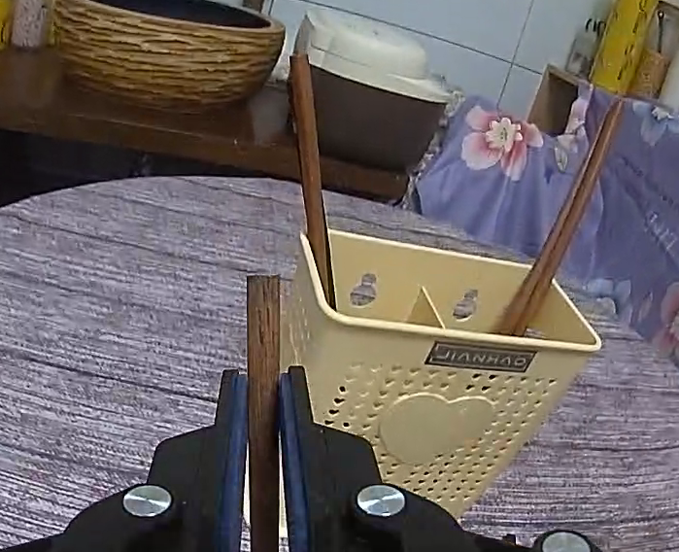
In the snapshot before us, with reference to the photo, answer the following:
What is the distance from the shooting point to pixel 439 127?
96.1 centimetres

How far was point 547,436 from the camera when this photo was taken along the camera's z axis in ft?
1.438

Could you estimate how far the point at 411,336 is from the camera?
0.230 meters

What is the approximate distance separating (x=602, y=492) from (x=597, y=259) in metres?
0.762

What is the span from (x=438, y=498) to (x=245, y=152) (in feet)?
1.961

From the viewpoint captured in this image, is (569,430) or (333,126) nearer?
(569,430)

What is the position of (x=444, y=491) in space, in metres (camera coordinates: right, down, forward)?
(0.059, 0.116, 0.306)

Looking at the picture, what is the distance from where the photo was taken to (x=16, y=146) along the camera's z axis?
930 mm

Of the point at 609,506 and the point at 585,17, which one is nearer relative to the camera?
the point at 609,506

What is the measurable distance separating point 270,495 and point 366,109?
2.402 ft

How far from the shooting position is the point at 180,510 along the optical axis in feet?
0.251

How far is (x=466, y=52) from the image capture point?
50.23 inches

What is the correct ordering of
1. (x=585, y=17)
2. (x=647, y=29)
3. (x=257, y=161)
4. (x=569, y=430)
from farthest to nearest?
1. (x=585, y=17)
2. (x=647, y=29)
3. (x=257, y=161)
4. (x=569, y=430)

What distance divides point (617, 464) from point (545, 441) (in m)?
0.070

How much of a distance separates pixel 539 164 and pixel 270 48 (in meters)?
0.460

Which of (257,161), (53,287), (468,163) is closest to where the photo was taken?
(53,287)

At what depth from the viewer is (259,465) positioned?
113 millimetres

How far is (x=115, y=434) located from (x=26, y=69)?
2.479 feet

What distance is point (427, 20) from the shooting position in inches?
47.92

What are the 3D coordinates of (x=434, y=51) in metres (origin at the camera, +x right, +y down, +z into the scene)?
(0.223, -0.497, 1.257)

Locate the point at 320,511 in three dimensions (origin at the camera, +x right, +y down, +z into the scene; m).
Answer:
(-0.002, 0.033, 0.079)

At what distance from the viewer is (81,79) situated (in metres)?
0.789

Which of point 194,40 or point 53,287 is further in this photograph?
point 194,40
